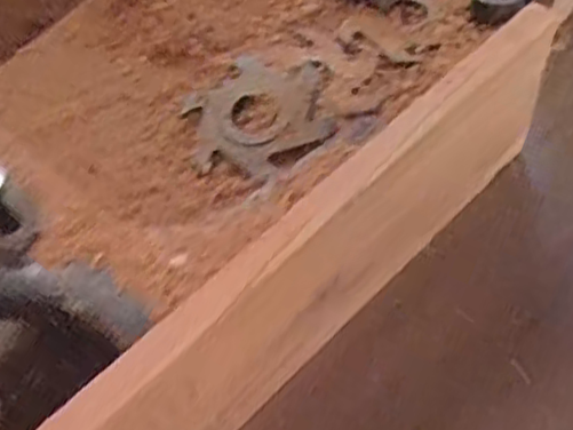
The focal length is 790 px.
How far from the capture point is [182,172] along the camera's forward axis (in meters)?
0.568

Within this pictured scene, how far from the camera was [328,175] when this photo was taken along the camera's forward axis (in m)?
0.408

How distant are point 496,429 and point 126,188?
0.995 feet

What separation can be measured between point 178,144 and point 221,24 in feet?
0.421

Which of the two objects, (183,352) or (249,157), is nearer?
(183,352)

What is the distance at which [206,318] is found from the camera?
0.368 m

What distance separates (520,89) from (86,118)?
1.041 ft

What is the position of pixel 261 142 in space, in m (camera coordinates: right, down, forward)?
(-0.018, -0.052, 0.566)

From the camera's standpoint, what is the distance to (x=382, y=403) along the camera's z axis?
0.548m

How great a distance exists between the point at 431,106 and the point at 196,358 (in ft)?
0.609

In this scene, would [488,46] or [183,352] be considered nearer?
[183,352]

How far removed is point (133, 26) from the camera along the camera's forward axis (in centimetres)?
65.0

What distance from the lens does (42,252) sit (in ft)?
1.288

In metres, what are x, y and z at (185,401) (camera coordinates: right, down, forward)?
(-0.048, 0.089, 0.378)

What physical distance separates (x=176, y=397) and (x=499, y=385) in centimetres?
25.5

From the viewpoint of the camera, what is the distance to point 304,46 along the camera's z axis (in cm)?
62.8

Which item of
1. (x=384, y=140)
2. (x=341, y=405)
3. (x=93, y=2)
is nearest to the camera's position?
(x=384, y=140)

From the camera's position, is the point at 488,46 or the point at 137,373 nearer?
the point at 137,373

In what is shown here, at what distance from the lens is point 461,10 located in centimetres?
62.4

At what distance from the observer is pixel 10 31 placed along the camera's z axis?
123.3cm

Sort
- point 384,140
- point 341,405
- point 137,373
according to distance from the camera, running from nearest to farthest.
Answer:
1. point 137,373
2. point 384,140
3. point 341,405

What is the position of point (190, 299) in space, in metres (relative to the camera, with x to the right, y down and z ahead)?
(-0.045, 0.039, 0.371)

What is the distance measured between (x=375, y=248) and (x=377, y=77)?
0.656ft
